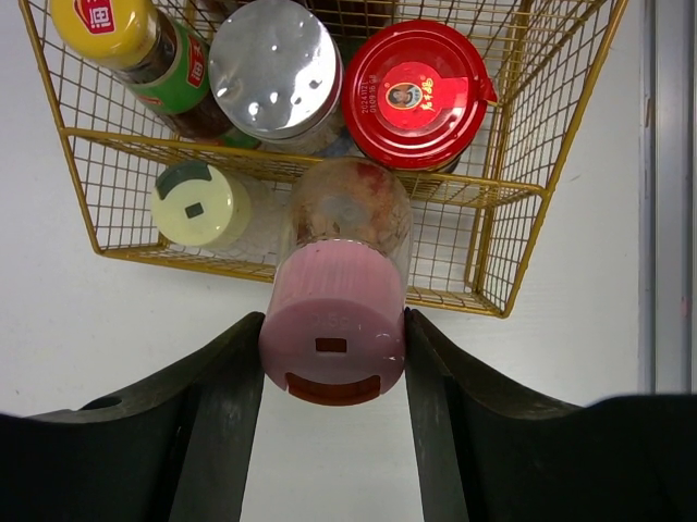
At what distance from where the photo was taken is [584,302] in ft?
1.188

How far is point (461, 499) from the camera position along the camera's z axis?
0.245 feet

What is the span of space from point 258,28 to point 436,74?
80 mm

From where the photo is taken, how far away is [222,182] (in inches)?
9.16

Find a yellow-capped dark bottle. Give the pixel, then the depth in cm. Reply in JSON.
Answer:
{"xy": [109, 24], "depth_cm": 14.5}

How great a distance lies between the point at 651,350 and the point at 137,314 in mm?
455

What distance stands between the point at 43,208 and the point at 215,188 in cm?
26.9

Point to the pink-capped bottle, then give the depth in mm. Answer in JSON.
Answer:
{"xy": [332, 344], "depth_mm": 125}

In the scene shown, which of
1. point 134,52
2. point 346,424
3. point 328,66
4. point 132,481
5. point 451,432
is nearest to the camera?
point 132,481

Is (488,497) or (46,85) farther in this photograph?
(46,85)

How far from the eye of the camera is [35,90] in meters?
0.388

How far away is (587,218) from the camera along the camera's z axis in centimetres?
35.7

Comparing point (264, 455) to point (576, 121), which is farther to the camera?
point (264, 455)

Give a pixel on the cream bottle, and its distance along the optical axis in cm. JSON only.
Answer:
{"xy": [199, 204], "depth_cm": 23.4}

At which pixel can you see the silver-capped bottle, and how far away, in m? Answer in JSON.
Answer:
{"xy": [274, 67], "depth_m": 0.184}

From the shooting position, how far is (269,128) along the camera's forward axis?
0.625 ft

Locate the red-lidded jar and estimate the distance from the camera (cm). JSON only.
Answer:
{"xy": [414, 95], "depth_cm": 19.4}

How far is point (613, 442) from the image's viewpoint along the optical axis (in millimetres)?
37

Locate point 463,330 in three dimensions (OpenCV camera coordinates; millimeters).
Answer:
(98, 57, 373)

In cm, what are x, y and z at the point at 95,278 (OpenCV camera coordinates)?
(-23.8, 1.4, 39.9)

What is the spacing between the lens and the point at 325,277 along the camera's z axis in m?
0.126

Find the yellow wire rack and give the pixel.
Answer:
(245, 156)

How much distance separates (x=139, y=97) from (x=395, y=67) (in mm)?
117
